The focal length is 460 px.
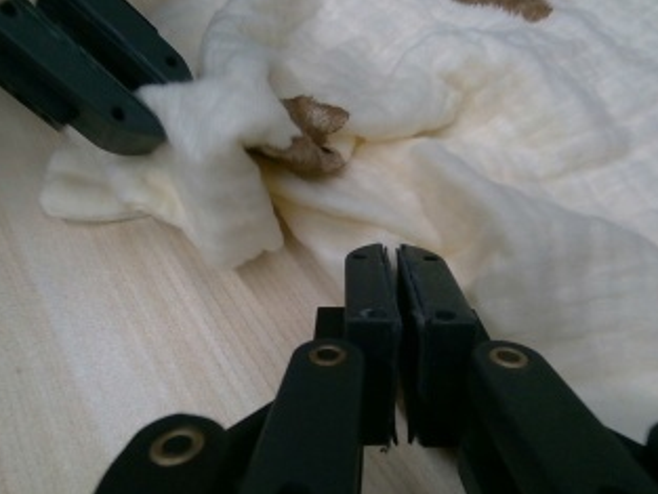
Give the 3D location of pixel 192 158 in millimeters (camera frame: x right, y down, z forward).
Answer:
(-24, -16, 82)

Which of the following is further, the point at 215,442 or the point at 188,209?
the point at 188,209

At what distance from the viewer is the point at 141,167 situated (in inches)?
4.95

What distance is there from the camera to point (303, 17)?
17.1 centimetres

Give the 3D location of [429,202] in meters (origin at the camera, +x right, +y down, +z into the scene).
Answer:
(0.024, -0.011, 0.108)

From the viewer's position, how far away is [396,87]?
14.3 centimetres

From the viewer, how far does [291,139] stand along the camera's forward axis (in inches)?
3.62

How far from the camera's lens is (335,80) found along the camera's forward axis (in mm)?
151

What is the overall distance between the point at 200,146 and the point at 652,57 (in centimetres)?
15.4

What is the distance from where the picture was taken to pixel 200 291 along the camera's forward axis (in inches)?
4.96

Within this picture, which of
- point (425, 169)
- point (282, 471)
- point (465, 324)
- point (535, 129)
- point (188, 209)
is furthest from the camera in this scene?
point (535, 129)

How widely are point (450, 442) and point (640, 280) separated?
72 mm

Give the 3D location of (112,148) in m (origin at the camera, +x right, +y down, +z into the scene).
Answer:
(-0.053, -0.024, 0.113)

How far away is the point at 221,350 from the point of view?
11.8 cm

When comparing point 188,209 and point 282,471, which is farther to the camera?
point 188,209

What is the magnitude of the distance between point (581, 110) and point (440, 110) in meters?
0.045

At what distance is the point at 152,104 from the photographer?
0.109 meters

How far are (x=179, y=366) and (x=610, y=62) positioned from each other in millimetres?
165

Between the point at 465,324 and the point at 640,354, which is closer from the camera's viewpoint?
the point at 465,324

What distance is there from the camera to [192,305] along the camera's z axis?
0.408ft

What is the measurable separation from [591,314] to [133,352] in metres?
0.113

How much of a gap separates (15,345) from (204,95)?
0.091 meters

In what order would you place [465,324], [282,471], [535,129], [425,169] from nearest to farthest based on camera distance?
[282,471] → [465,324] → [425,169] → [535,129]
